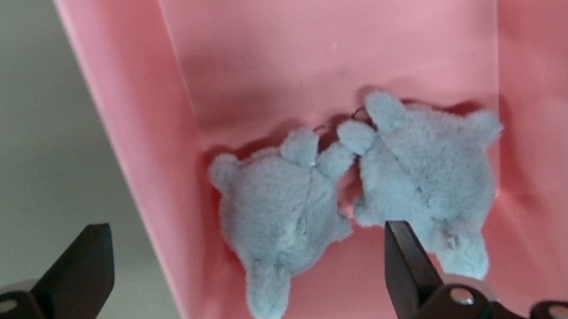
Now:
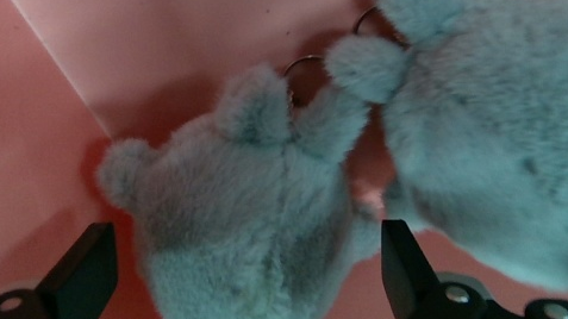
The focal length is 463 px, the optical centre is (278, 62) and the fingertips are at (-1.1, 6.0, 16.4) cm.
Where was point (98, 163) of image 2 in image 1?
[210, 164]
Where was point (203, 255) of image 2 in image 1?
[269, 212]
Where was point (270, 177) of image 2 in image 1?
[305, 182]
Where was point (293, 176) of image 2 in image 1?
[314, 183]
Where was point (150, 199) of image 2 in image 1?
[241, 185]
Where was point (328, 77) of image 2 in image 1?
[337, 138]
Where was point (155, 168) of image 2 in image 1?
[244, 170]
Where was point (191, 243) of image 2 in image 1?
[263, 207]
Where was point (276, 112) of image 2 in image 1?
[312, 151]
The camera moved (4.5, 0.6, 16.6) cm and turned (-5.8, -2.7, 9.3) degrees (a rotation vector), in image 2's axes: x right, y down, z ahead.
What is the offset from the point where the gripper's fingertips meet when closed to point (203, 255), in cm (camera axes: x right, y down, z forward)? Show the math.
Match in image 1: (269, 212)
Lens distortion: small
With the camera's turn undone = (269, 212) rotated by (5.8, 2.7, -9.3) degrees = (311, 160)
Shift in x = 311 − 203 = 108 px
Pixels from centre = 311 − 278 = 33 px
Depth = (focal length × move right − pixels from centre × move ahead) / shift = (463 × 4.5 − 33 × 16.6) / 108 = (2083.5 − 547.8) / 108 = 1535.7 / 108 = 14.2 cm
Right of the camera = (x − centre x) × depth / focal length = (203 − 278) × 14.2 / 463 = -2.3 cm
Down from the camera = (y − centre y) × depth / focal length = (255 − 62) × 14.2 / 463 = 5.9 cm
Offset = (right, down, depth) − fingertips = (-2.3, 5.9, 14.2) − (-1.1, 6.0, 16.4) = (-1.2, -0.1, -2.2) cm
Between the fingers? yes
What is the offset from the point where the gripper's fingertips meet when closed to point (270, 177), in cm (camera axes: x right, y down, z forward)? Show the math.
Match in image 1: (305, 182)
Lens distortion: small
With the camera's turn undone = (305, 182) rotated by (5.8, 2.7, -9.3) degrees = (341, 126)
Shift in x = 341 − 270 = 71 px
Pixels from centre = 341 − 278 = 63 px
Depth = (focal length × move right − pixels from centre × move ahead) / shift = (463 × 4.5 − 63 × 16.6) / 71 = (2083.5 − 1045.8) / 71 = 1037.7 / 71 = 14.6 cm
Right of the camera = (x − centre x) × depth / focal length = (270 − 278) × 14.6 / 463 = -0.3 cm
Down from the camera = (y − centre y) × depth / focal length = (177 − 62) × 14.6 / 463 = 3.6 cm
Offset = (right, down, depth) − fingertips = (-0.3, 3.6, 14.6) − (-1.1, 6.0, 16.4) = (0.8, -2.4, -1.8) cm
Between the fingers? no
